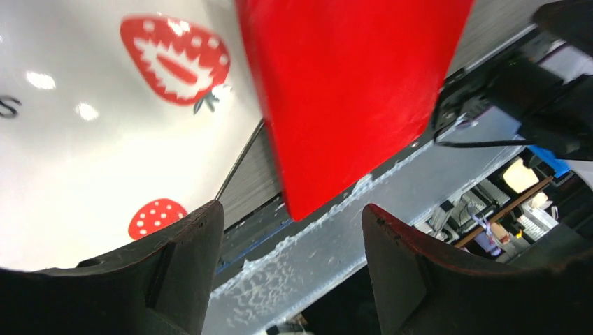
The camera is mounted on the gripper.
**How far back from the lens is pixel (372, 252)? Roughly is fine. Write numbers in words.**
one hundred twenty-six millimetres

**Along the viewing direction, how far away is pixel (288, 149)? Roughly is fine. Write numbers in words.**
two hundred forty-seven millimetres

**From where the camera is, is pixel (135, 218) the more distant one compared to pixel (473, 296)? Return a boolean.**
true

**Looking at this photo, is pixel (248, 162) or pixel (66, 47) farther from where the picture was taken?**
pixel (248, 162)

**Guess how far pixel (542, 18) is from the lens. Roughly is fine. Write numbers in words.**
two hundred twenty-three millimetres

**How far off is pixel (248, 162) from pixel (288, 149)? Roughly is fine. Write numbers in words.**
thirty-seven millimetres

